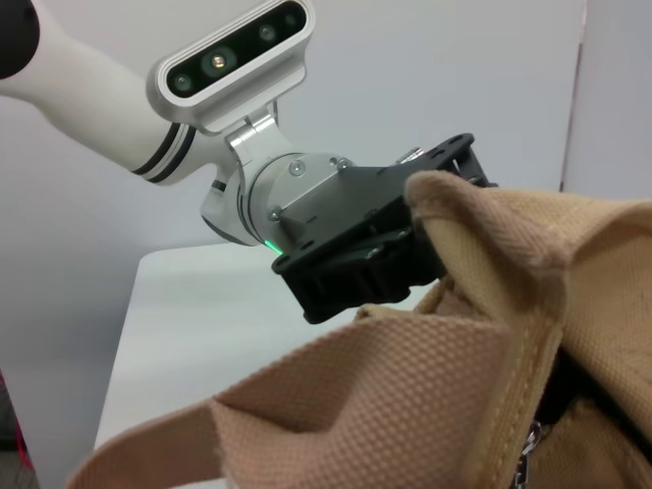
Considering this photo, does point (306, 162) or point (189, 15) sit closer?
point (306, 162)

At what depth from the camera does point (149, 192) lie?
29.08 inches

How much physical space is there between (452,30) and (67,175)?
1.580 feet

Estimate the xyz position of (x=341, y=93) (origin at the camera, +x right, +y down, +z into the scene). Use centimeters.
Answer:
(1.1, -18.7, 75.7)

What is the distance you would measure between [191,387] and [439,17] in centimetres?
50.3

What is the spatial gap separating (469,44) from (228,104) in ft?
1.860

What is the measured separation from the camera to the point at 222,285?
705 millimetres

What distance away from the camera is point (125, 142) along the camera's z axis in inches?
14.40

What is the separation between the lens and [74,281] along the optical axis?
782 millimetres

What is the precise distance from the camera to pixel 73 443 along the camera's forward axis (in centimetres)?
91.1

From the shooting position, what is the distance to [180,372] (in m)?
0.569

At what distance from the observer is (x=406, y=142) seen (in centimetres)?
80.2

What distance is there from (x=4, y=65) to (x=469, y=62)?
0.576 metres

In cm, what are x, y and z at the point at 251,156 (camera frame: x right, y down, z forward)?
(-3.6, -3.9, 27.1)

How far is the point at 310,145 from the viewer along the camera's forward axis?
0.783m

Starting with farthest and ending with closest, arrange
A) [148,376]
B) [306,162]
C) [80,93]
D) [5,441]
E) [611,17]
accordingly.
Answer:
[5,441] > [611,17] > [148,376] > [80,93] > [306,162]

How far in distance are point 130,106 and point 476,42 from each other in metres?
0.518

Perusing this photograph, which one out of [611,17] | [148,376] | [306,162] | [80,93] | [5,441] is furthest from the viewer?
[5,441]

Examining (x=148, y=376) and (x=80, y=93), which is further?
(x=148, y=376)

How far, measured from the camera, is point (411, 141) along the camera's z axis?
2.632ft

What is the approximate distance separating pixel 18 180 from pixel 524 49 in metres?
0.619

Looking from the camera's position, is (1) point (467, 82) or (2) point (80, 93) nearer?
(2) point (80, 93)

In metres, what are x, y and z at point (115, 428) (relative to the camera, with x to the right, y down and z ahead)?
(-0.178, 0.150, 0.510)
